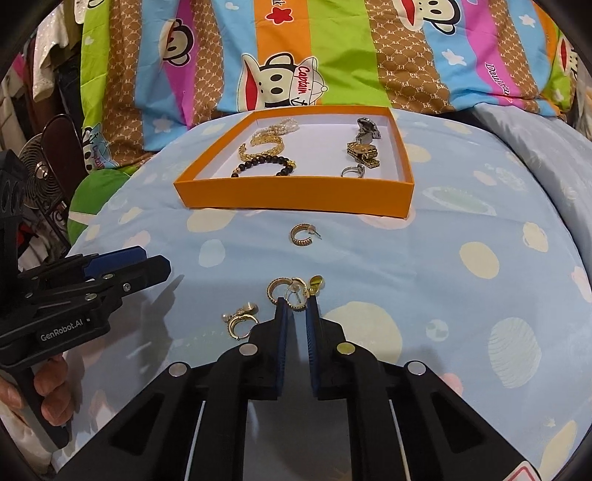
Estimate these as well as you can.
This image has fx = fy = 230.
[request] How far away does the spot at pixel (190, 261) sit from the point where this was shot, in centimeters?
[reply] ~16.7 cm
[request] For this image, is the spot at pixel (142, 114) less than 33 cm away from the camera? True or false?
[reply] False
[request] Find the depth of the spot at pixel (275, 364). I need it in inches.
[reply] ~2.9 in
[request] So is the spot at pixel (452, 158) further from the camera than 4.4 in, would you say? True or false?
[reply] True
